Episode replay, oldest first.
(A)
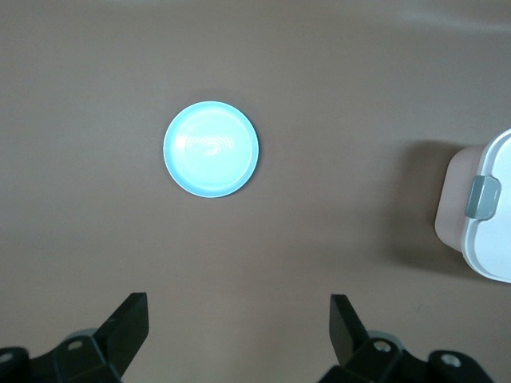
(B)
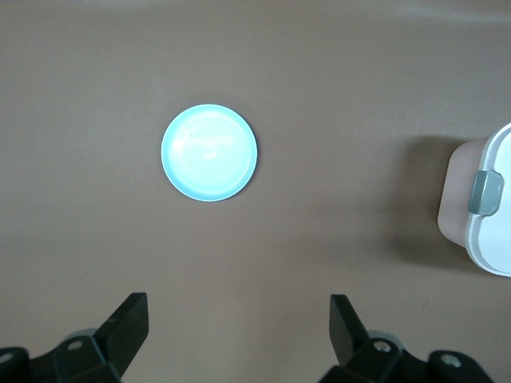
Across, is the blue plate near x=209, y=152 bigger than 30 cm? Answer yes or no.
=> no
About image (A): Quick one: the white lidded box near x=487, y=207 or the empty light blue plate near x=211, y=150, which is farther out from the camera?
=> the empty light blue plate
